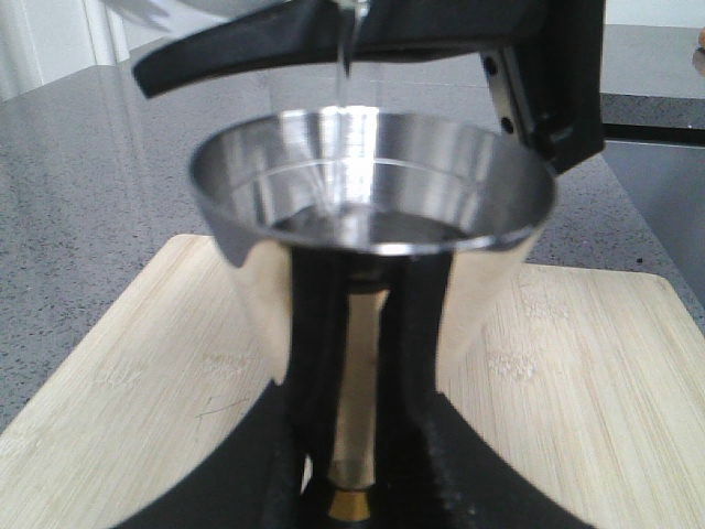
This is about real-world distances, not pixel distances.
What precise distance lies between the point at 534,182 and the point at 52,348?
25.9 centimetres

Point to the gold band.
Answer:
(349,505)

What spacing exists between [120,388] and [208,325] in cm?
4.8

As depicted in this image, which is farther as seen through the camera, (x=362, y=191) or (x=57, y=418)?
(x=57, y=418)

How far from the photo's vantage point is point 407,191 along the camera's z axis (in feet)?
0.33

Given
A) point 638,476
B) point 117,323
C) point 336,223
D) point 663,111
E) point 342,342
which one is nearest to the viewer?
point 342,342

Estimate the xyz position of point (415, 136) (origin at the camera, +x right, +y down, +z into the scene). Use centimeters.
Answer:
(1.1, -1.9, 9.8)

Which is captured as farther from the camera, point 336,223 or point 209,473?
point 336,223

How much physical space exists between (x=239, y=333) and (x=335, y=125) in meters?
0.17

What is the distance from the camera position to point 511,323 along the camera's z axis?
0.851 ft

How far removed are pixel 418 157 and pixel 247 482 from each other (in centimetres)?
6.0

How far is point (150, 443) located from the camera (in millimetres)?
198

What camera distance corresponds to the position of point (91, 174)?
44.3cm

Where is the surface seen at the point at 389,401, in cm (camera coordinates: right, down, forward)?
(0.5, 2.1, 7.2)

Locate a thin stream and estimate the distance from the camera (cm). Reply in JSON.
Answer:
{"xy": [347, 66], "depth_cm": 10.3}

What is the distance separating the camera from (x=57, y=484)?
18.2 centimetres

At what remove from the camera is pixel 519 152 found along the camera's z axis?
90 mm

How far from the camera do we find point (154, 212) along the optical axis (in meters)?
0.39

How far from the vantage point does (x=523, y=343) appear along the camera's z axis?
24.7 centimetres
